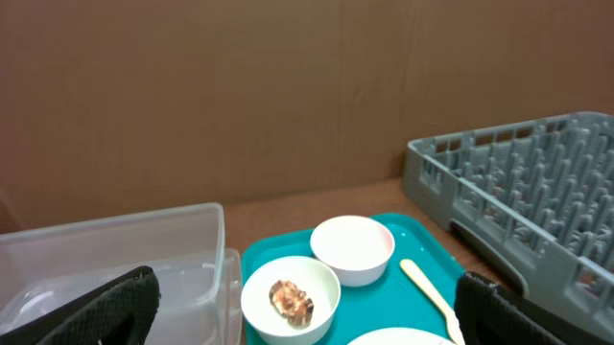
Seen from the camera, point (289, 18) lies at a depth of 514 mm.
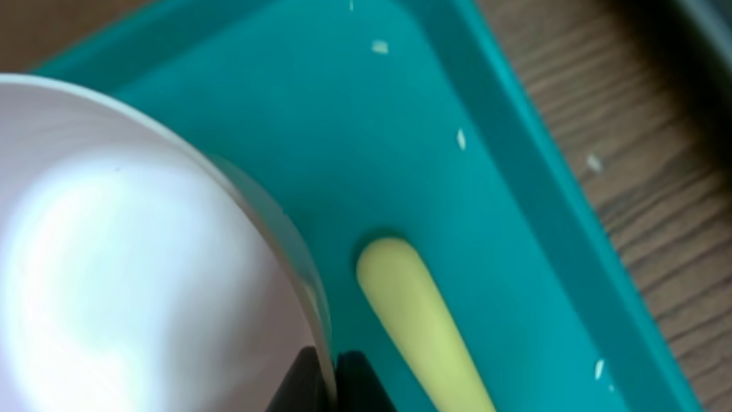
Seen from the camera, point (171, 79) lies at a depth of 175 mm.
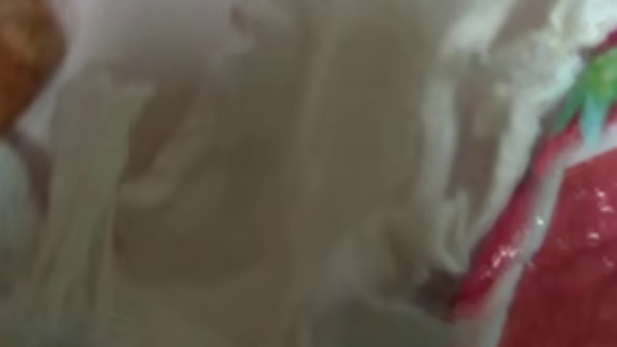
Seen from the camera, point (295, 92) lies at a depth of 86 mm.
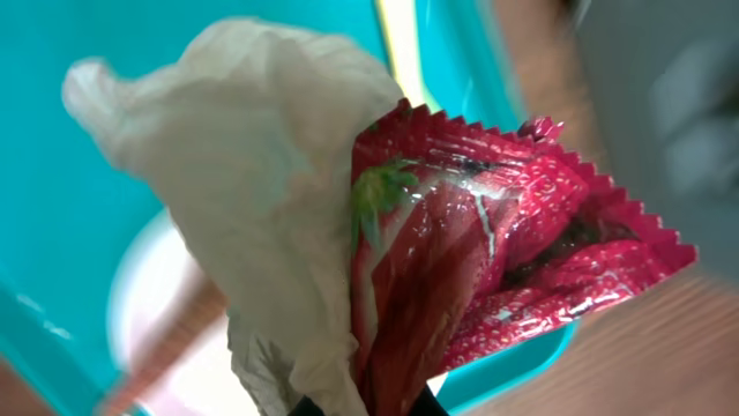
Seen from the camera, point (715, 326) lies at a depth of 265 mm.
